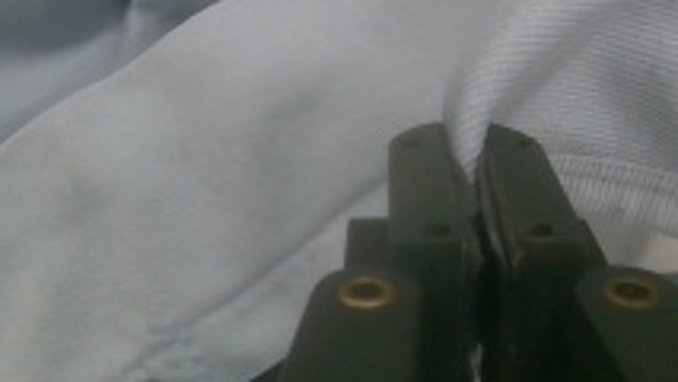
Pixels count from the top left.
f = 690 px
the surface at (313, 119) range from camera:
14 centimeters
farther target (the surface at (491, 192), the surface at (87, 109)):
the surface at (87, 109)
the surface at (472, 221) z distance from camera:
9 centimeters
